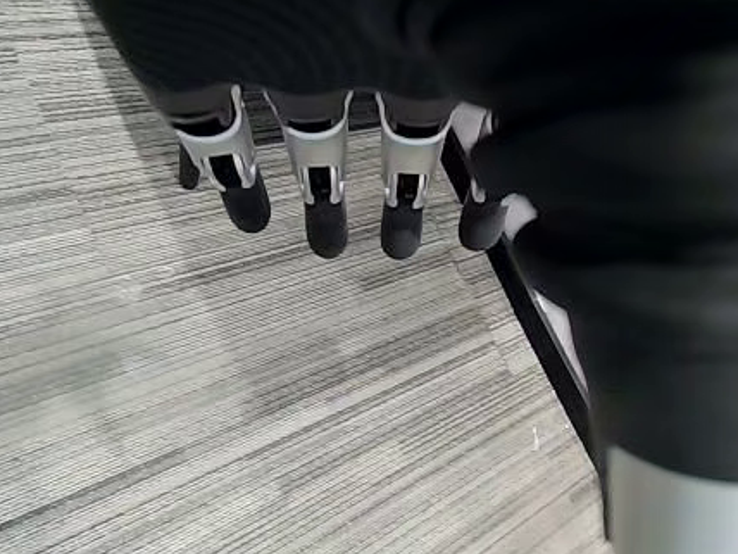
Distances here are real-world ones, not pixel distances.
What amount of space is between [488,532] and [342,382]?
27.7 centimetres

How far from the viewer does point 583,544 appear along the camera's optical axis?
72.9cm

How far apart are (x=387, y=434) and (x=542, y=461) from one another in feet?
0.826

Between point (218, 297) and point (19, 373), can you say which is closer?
point (19, 373)

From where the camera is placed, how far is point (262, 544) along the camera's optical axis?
56.1cm

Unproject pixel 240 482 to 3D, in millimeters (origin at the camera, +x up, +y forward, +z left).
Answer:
(-226, 577, 141)

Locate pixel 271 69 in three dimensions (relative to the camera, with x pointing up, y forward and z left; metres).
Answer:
(0.031, 0.087, 0.015)

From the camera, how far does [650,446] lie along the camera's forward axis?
0.074m

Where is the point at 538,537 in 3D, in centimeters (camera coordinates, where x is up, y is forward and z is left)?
(-35.6, 70.4, -23.3)

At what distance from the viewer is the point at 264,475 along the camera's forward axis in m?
0.589

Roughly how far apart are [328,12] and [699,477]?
80 mm

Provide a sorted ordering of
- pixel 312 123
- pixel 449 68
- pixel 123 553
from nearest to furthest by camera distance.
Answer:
pixel 449 68 → pixel 312 123 → pixel 123 553

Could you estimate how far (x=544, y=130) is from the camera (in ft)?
0.207

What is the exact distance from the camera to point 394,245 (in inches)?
7.44

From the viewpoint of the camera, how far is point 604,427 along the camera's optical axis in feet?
0.263

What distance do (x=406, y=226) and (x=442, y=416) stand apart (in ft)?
1.904

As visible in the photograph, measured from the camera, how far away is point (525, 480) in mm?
730

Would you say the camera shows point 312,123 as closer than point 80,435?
Yes

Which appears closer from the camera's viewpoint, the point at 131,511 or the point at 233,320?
the point at 131,511

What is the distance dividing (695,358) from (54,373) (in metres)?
0.608

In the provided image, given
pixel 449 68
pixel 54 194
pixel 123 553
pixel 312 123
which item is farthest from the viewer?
pixel 54 194

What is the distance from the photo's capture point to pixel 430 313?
0.772 metres

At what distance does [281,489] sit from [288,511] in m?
0.026
